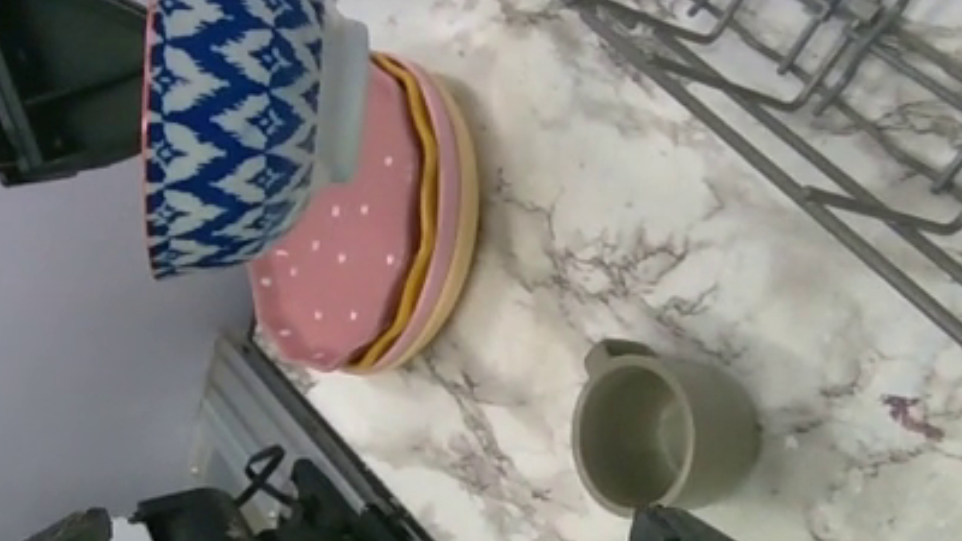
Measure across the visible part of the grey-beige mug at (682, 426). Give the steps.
Real size: about 7.7 cm
Opposite edges: (573, 426), (758, 426)
Size in pixels = 758 - 573 = 185 px
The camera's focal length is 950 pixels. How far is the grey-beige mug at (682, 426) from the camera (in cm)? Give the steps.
Depth = focal length * real size / size in pixels = 950 * 7.7 / 185 = 39.5 cm
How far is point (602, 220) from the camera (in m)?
0.476
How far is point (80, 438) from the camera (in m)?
0.841
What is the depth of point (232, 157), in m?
0.240
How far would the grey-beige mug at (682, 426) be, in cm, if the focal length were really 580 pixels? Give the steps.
Depth = focal length * real size / size in pixels = 580 * 7.7 / 185 = 24.1 cm
